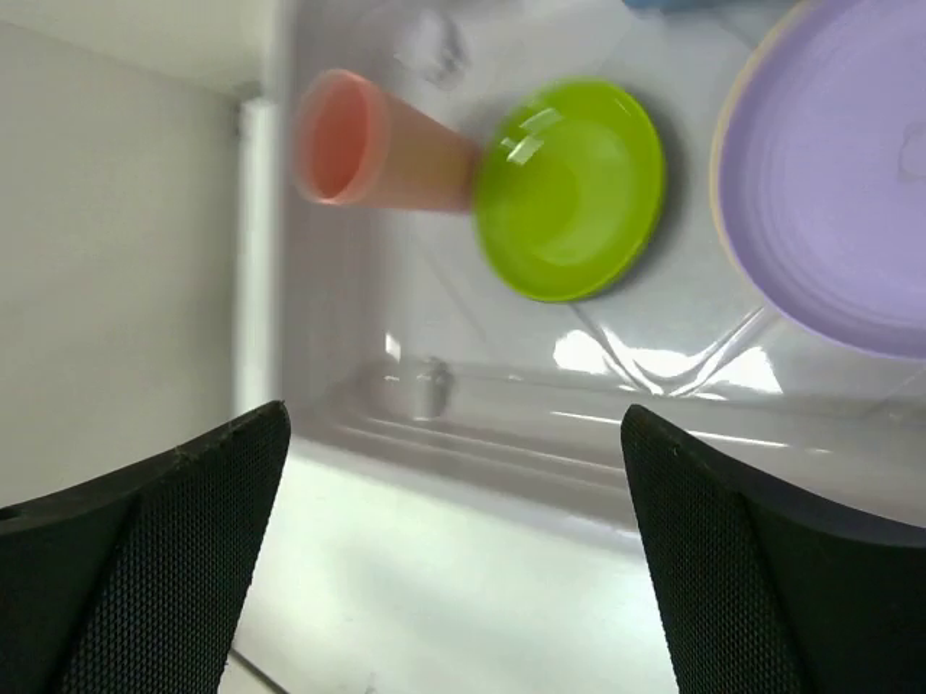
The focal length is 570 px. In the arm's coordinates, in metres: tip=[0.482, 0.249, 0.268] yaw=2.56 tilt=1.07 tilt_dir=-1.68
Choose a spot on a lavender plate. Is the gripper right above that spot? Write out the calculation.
Lavender plate: pixel (821, 133)
Where the gripper would land: (739, 383)
Error right in the picture ≈ 0.046 m
Error up in the picture ≈ 0.139 m
Picture right, in the arm's axes = (cos(yaw), sin(yaw)) = (cos(2.56), sin(2.56)) = (-0.836, 0.549)
Picture up, in the arm's axes = (-sin(yaw), cos(yaw)) = (-0.549, -0.836)
Move = error right · picture right + error up · picture up = 0.046 · (-0.836, 0.549) + 0.139 · (-0.549, -0.836) = (-0.115, -0.091) m
Goal = tip + move = (0.482, 0.249) + (-0.115, -0.091) = (0.367, 0.158) m
Length of the move = √((-0.115)² + (-0.091)²) = 0.147 m
Lined up (within 0.02 m)? 0.147 ≥ 0.02, so no
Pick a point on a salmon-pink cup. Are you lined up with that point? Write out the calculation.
Salmon-pink cup: pixel (349, 133)
Where the gripper would land: (739, 383)
Error right in the picture ≈ -0.247 m
Error up in the picture ≈ 0.185 m
Picture right, in the arm's axes = (cos(yaw), sin(yaw)) = (cos(2.56), sin(2.56)) = (-0.836, 0.549)
Picture up, in the arm's axes = (-sin(yaw), cos(yaw)) = (-0.549, -0.836)
Move = error right · picture right + error up · picture up = -0.247 · (-0.836, 0.549) + 0.185 · (-0.549, -0.836) = (0.105, -0.290) m
Goal = tip + move = (0.482, 0.249) + (0.105, -0.290) = (0.587, -0.041) m
Length of the move = √(0.105² + (-0.290)²) = 0.308 m
Lined up (within 0.02 m)? 0.308 ≥ 0.02, so no
